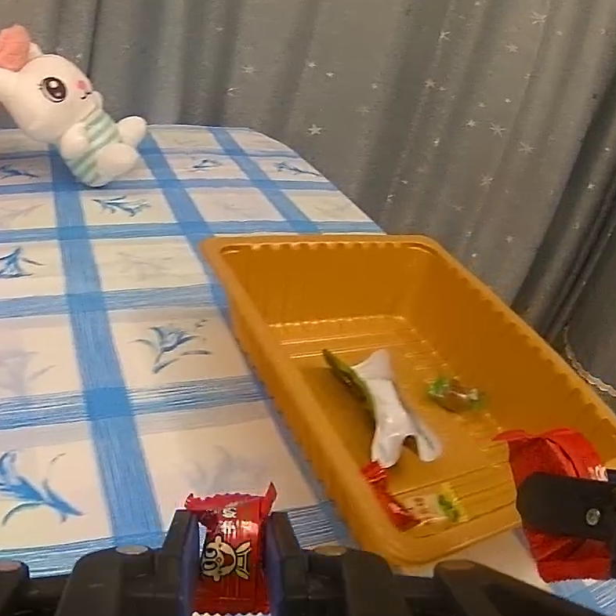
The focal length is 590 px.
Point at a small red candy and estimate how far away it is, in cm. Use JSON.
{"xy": [230, 552], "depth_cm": 13.9}
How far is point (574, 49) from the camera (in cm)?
88.9
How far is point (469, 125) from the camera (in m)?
1.036
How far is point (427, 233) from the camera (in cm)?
121.0
